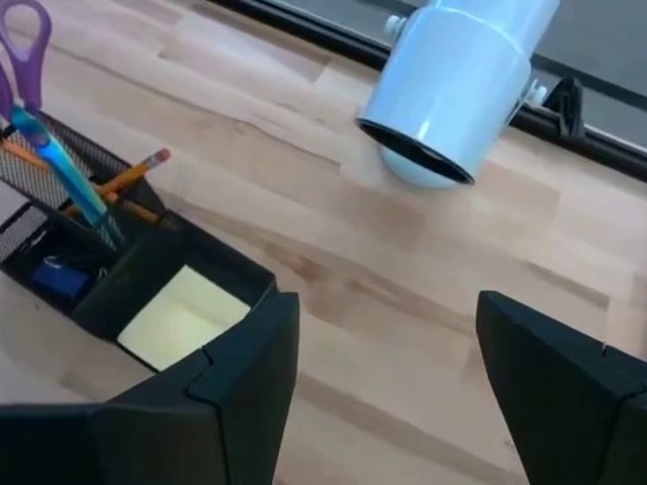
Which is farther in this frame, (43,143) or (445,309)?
(445,309)

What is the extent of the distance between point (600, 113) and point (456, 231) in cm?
157.8

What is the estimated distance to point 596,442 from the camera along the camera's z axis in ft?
0.202

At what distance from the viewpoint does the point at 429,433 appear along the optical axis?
1.093 feet

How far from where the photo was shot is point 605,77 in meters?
1.643

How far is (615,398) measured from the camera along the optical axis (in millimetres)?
57

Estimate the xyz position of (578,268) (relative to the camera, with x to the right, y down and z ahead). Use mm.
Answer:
(235, 24, 385)

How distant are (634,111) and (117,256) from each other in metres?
1.904

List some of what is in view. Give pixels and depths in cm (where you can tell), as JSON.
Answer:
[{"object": "orange pencil", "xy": [131, 175], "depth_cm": 32.0}, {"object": "black mesh organizer", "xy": [88, 275]}, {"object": "blue pen", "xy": [62, 170], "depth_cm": 31.1}, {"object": "white cylinder", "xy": [457, 81], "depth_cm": 29.5}]

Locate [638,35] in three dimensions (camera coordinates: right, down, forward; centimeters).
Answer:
(132.1, -86.9, 172.6)

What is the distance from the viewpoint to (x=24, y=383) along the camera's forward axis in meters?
0.348

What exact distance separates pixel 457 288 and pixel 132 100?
370 mm

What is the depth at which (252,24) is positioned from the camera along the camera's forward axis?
49.7cm

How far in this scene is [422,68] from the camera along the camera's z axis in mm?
302

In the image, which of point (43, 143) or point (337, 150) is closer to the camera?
point (43, 143)

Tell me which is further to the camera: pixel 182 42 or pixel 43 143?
pixel 182 42

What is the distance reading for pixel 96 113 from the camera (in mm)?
450

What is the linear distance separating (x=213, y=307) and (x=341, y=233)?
12.6 cm
